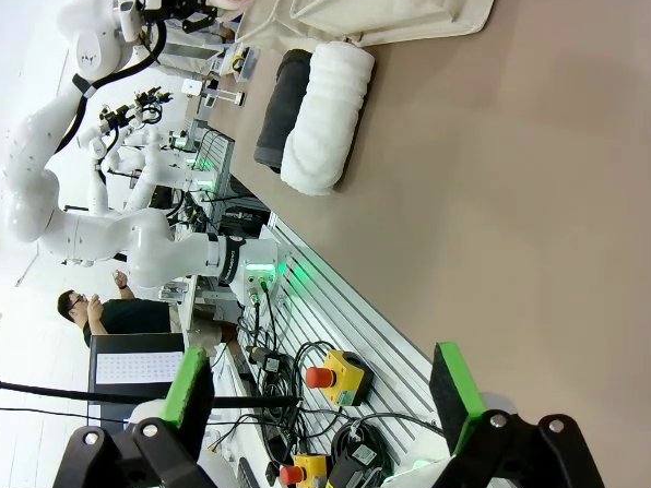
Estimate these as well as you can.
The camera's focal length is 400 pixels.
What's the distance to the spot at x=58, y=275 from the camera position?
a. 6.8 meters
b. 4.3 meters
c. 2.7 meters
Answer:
b
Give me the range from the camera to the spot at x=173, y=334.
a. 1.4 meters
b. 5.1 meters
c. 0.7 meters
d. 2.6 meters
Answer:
a
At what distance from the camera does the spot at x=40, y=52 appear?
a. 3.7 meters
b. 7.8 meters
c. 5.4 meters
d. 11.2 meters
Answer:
a
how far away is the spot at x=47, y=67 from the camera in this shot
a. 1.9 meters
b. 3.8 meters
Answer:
b
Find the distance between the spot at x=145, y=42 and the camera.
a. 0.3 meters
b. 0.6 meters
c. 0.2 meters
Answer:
b
